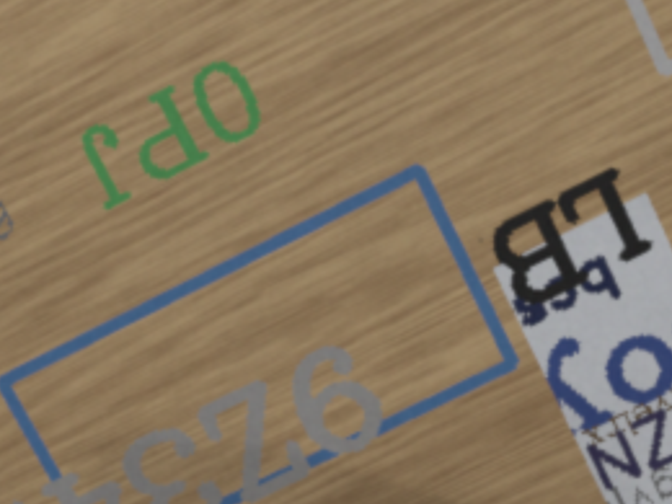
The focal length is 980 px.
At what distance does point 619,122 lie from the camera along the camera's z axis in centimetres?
19.3

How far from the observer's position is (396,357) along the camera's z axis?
19.8 cm

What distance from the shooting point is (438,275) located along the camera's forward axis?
0.643ft

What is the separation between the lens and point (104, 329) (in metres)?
0.196

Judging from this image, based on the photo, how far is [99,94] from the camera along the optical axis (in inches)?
7.50

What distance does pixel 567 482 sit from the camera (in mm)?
201

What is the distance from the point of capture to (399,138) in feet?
0.633

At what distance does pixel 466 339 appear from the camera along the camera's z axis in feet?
0.648

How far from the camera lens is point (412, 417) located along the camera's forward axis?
0.653ft
